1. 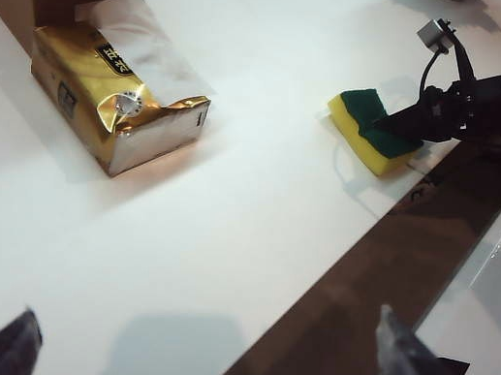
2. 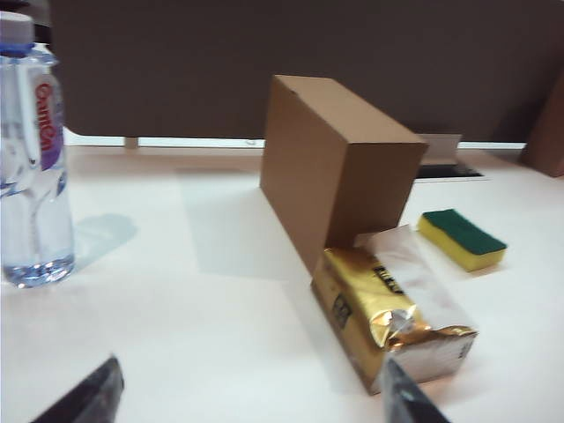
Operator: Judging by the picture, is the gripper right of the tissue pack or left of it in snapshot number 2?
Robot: left
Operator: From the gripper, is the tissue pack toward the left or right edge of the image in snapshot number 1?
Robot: left
